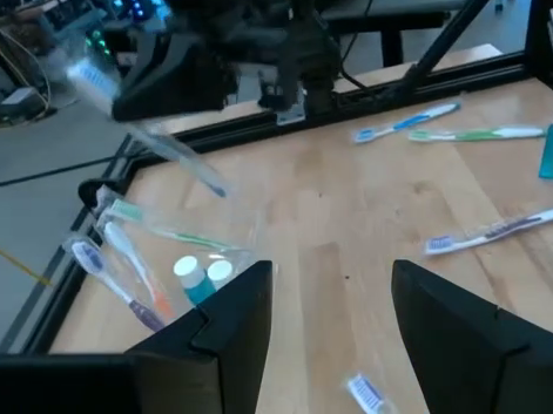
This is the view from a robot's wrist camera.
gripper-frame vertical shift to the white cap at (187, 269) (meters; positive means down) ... 0.113
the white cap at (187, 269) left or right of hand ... left
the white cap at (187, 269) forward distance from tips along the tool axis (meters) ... 0.203
